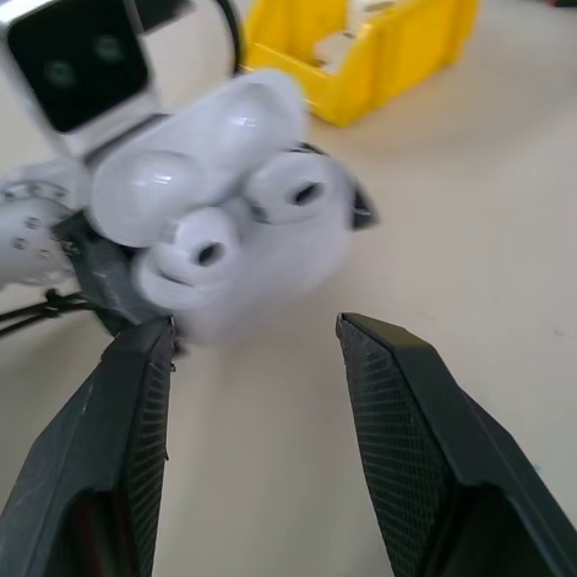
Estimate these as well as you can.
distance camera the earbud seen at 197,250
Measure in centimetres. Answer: 12.6cm
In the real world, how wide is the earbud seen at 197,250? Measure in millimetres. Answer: 23mm
